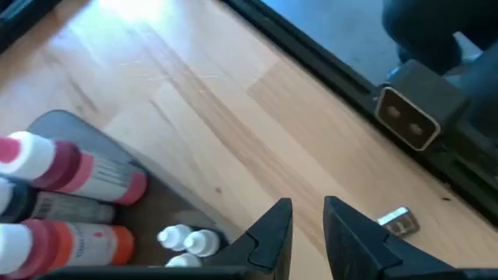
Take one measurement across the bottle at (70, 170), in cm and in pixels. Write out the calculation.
Physical size ≈ 3.2 cm
Endpoints: (65, 193), (76, 147)
Size in the image = √((76 - 65)² + (193 - 147)²) = 47 px
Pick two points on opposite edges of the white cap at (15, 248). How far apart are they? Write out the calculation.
Physical size ≈ 2.6 cm
Endpoints: (15, 224), (15, 270)
Size in the image = 270 - 224 = 46 px
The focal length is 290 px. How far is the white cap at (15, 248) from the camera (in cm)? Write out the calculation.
Distance = focal length · physical size / size in the image = 290 · 2.6 / 46 = 16.4 cm
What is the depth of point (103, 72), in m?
0.32
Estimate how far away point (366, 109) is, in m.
0.22
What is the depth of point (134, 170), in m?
0.24
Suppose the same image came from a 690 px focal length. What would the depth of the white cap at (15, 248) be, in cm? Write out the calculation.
Distance = focal length · physical size / size in the image = 690 · 2.6 / 46 = 39.0 cm
